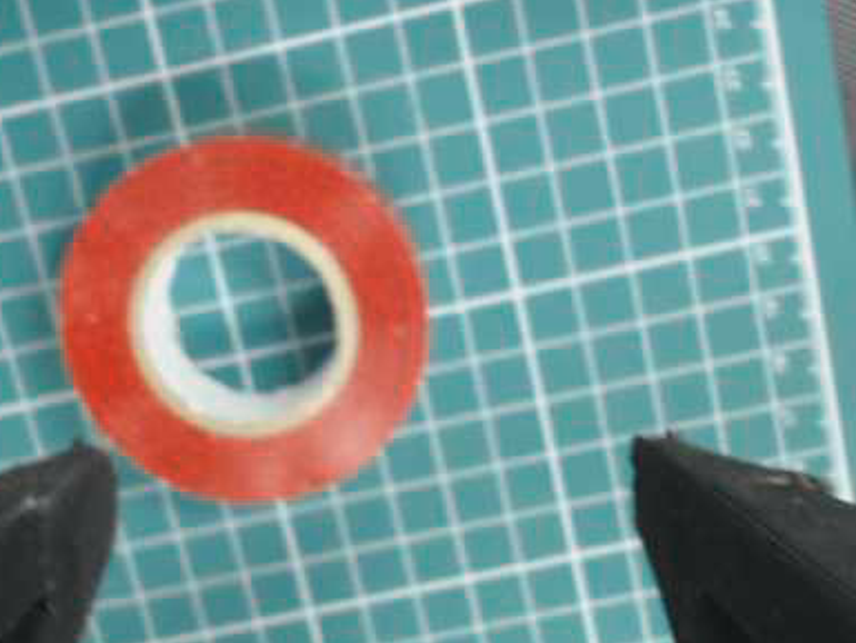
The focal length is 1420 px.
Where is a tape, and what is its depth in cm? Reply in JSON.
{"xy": [219, 441], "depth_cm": 25.2}
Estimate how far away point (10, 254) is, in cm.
26.1
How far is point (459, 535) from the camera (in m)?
0.273
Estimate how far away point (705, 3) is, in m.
0.249
